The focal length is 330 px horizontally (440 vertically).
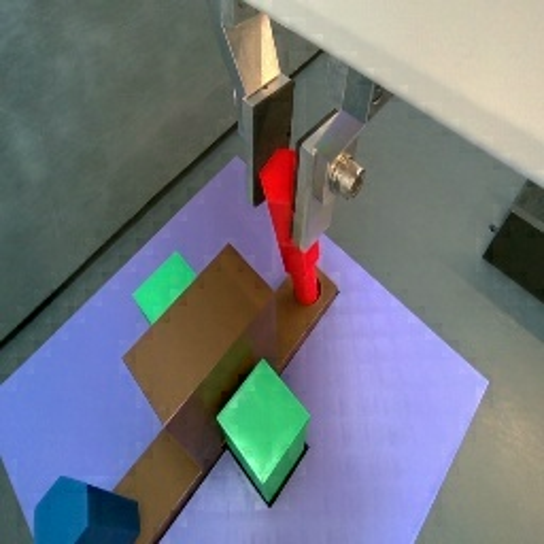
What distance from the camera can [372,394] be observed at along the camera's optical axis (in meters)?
0.204

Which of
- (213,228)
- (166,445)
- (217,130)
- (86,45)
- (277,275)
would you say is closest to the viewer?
(166,445)

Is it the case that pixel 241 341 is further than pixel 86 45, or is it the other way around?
pixel 86 45

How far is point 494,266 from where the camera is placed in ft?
0.979

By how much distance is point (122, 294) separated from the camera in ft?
0.795

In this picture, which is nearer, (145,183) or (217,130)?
(145,183)

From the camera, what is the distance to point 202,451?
16.8 centimetres

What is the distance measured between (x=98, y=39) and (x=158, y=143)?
3.39 inches

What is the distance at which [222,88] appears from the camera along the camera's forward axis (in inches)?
14.78

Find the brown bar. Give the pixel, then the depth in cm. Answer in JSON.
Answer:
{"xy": [202, 362], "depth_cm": 13.4}

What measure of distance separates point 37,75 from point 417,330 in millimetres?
348

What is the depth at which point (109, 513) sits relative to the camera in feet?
0.461

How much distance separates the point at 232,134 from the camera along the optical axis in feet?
1.278

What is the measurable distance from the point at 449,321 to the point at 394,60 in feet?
0.846

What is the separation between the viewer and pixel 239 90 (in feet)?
0.421

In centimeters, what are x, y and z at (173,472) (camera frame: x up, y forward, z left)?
(-8.1, 18.0, 5.0)

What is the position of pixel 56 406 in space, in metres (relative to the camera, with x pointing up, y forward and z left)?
(-0.063, 0.210, 0.133)
